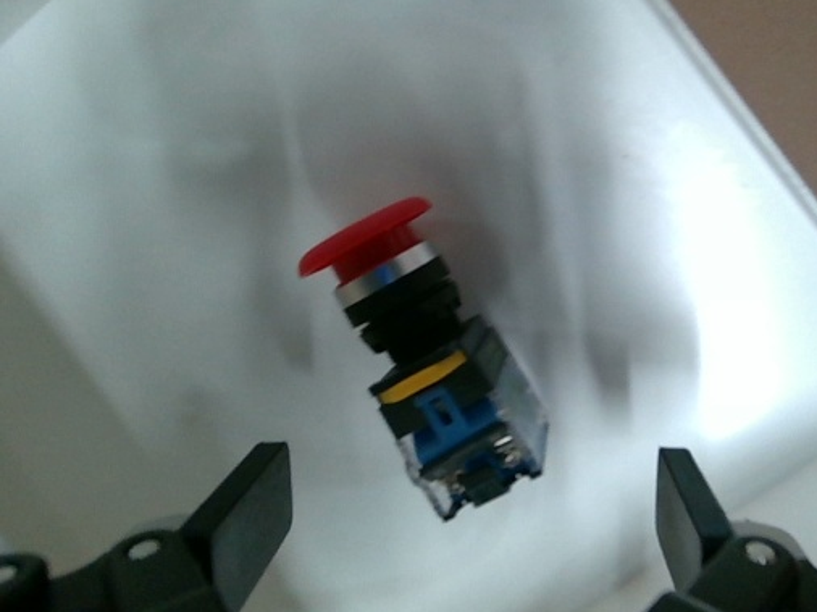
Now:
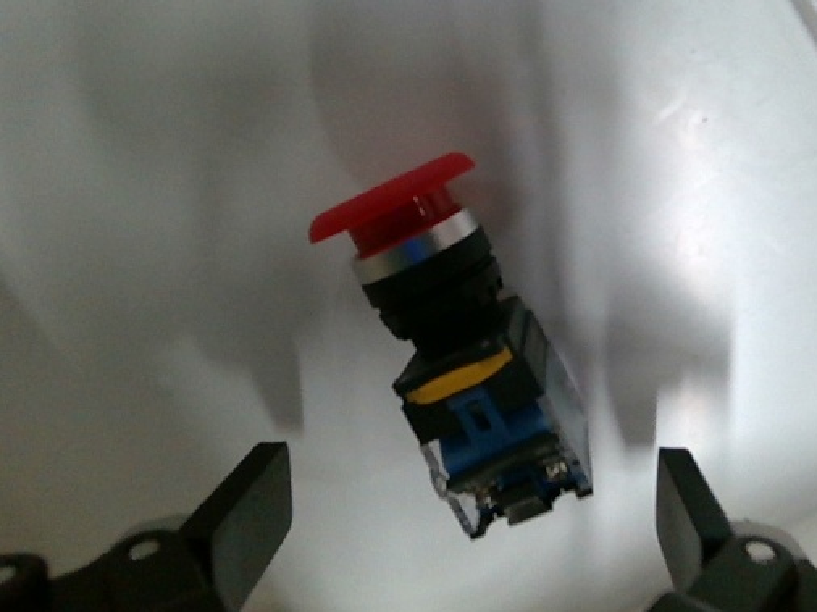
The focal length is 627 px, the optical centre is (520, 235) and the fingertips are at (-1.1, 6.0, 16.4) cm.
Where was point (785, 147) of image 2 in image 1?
[698, 171]
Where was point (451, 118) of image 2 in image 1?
[417, 170]
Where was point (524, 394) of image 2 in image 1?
[477, 390]
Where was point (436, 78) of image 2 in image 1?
[403, 138]
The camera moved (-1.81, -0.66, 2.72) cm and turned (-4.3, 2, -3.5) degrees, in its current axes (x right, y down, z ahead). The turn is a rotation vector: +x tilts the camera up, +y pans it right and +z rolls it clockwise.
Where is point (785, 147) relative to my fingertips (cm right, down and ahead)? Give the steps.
Same point in image 1: (698, 171)
Lens distortion: small
Corrected for the turn = (698, 171) rotated by (4.3, -2, 3.5) degrees = (681, 134)
Disparity in x = 681 - 785 = -104 px
Pixels from centre = 681 - 520 = 161 px
Depth = (focal length * move right - pixels from centre * move ahead) / disparity = (627 * (-1.81) - 161 * 2.72) / (-104) = (-1134.87 - 437.92) / (-104) = -1572.79 / (-104) = 15.1 cm
Right of the camera = (x - centre x) * depth / focal length = (785 - 520) * 15.1 / 627 = 6.4 cm
Down from the camera = (y - centre y) * depth / focal length = (147 - 235) * 15.1 / 627 = -2.1 cm
Offset = (right, down, depth) - fingertips = (6.4, -2.1, 15.1) - (-1.1, 6.0, 16.4) = (7.5, -8.1, -1.3) cm
Between the fingers? no
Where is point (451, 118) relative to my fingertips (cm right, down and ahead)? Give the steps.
Same point in image 1: (417, 170)
Lens distortion: small
Corrected for the turn = (417, 170) rotated by (4.3, -2, 3.5) degrees = (399, 114)
Disparity in x = 399 - 451 = -52 px
Pixels from centre = 399 - 520 = -121 px
Depth = (focal length * move right - pixels from centre * move ahead) / disparity = (627 * (-1.81) - (-121) * 2.72) / (-52) = (-1134.87 - (-329.12)) / (-52) = -805.75 / (-52) = 15.5 cm
Right of the camera = (x - centre x) * depth / focal length = (451 - 520) * 15.5 / 627 = -1.7 cm
Down from the camera = (y - centre y) * depth / focal length = (118 - 235) * 15.5 / 627 = -2.9 cm
Offset = (right, down, depth) - fingertips = (-1.7, -2.9, 15.5) - (-1.1, 6.0, 16.4) = (-0.6, -8.9, -0.9) cm
Between the fingers? no
